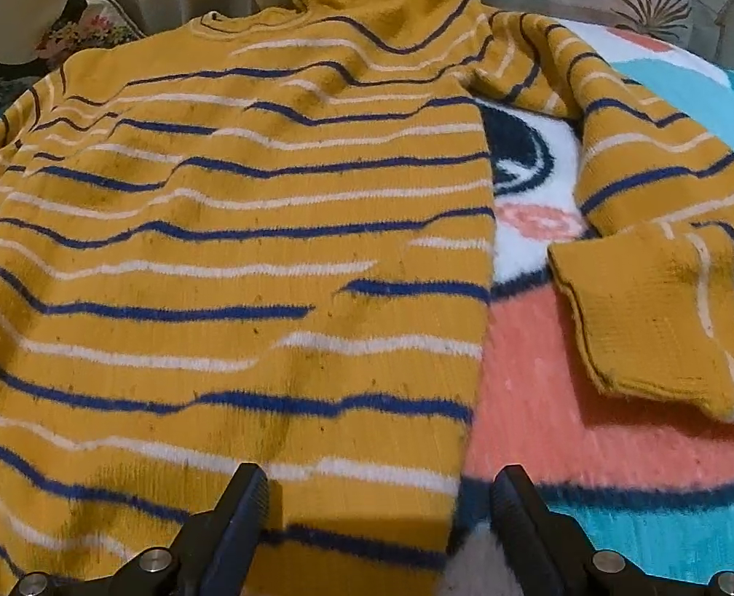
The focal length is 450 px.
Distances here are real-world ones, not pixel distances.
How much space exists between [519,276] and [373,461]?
93 mm

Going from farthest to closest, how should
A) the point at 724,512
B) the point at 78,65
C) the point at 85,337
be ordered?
the point at 78,65, the point at 85,337, the point at 724,512

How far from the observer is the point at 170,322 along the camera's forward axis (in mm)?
165

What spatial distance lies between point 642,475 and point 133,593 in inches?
5.81

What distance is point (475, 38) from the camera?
0.878ft

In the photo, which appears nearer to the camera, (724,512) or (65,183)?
(724,512)

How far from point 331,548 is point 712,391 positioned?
0.13 m

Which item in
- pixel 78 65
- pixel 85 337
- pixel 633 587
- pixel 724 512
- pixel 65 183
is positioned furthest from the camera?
pixel 78 65

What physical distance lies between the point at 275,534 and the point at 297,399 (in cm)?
4.2

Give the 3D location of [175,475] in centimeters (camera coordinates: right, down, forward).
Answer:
(-5.9, 5.2, 12.0)

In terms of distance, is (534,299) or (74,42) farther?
(74,42)

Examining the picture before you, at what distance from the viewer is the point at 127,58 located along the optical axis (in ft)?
1.13

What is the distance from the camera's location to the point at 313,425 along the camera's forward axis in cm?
13.1

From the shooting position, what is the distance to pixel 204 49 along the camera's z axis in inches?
12.39

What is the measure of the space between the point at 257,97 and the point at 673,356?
9.62 inches

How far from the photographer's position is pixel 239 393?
0.438 feet

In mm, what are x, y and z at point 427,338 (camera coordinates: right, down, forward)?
(19, 13, 139)

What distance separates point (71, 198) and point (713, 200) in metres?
0.34

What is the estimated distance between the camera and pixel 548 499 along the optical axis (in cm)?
12.1

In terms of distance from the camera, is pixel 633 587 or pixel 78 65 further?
pixel 78 65

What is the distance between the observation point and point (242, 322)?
0.526ft

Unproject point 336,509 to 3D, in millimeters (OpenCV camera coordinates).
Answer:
(-9, 56, 111)

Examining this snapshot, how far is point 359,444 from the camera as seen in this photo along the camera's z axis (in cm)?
12.2
